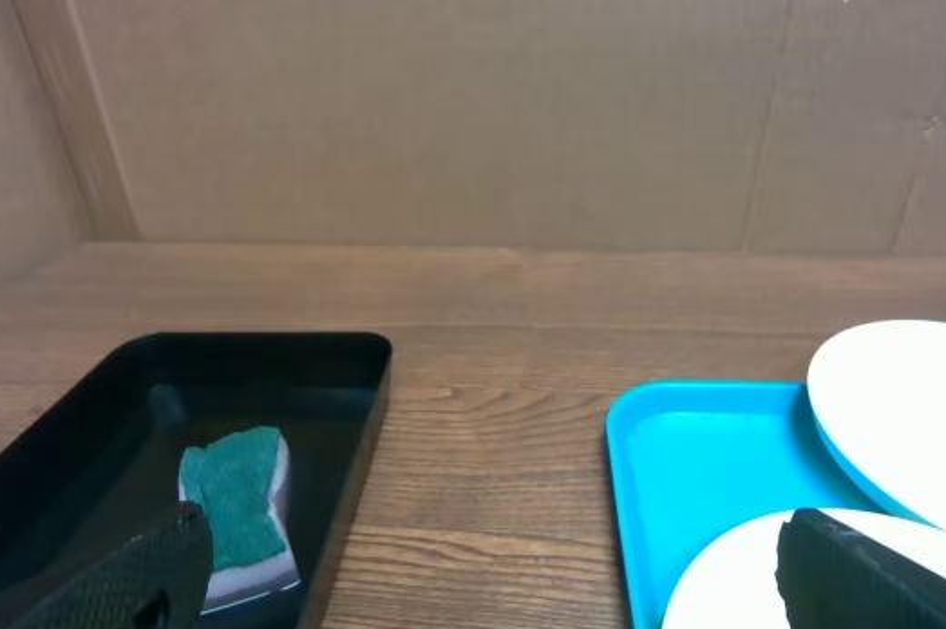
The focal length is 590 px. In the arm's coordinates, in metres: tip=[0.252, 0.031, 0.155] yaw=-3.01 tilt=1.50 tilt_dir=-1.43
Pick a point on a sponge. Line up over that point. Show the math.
Sponge: at (234, 472)
Where the gripper would land: below the image
Offset right in the image: about -0.132 m
Offset up in the image: about 0.151 m
Image right, in the arm's axes = (cos(yaw), sin(yaw)) = (cos(-3.01), sin(-3.01)) = (-0.991, -0.131)
Image up, in the arm's axes = (-sin(yaw), cos(yaw)) = (0.131, -0.991)
Move = offset right * image right + offset up * image up = -0.132 * (-0.991, -0.131) + 0.151 * (0.131, -0.991) = (0.151, -0.132) m
Goal = tip + move = (0.252, 0.031) + (0.151, -0.132) = (0.403, -0.101) m
Length of the move = sqrt(0.151^2 + (-0.132)^2) = 0.201 m
Lined up to begin with (within 0.02 m)? 0.201 >= 0.02, so no
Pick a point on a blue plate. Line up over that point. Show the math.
Blue plate: at (720, 460)
Where the gripper would land: below the image
Offset right in the image: about 0.127 m
Offset up in the image: about 0.188 m
Image right, in the arm's axes = (cos(yaw), sin(yaw)) = (cos(-3.01), sin(-3.01)) = (-0.991, -0.131)
Image up, in the arm's axes = (-sin(yaw), cos(yaw)) = (0.131, -0.991)
Move = offset right * image right + offset up * image up = 0.127 * (-0.991, -0.131) + 0.188 * (0.131, -0.991) = (-0.101, -0.203) m
Goal = tip + move = (0.252, 0.031) + (-0.101, -0.203) = (0.151, -0.172) m
Length of the move = sqrt((-0.101)^2 + (-0.203)^2) = 0.227 m
Lined up to begin with (within 0.02 m)? 0.227 >= 0.02, so no
